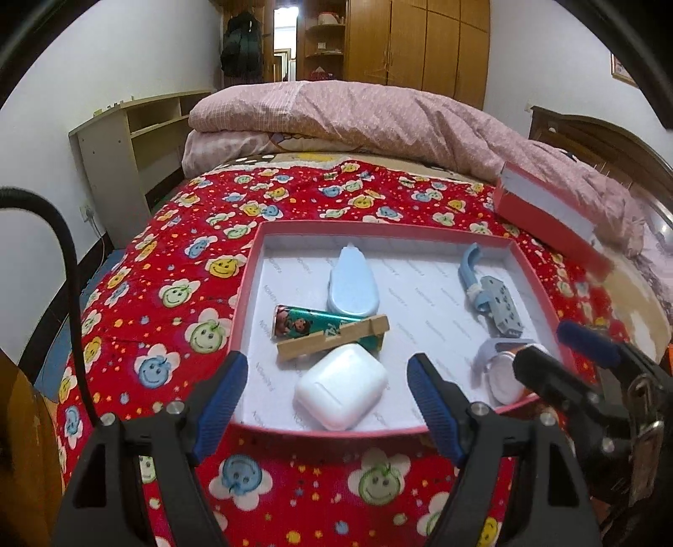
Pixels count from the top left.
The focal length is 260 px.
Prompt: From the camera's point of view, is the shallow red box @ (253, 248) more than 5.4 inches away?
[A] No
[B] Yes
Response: B

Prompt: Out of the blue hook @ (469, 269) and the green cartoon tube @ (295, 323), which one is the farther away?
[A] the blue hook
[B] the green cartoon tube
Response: A

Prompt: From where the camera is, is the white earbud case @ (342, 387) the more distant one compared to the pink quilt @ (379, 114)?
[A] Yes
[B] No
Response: B

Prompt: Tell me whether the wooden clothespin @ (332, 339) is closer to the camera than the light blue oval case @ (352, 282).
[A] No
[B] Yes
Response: B

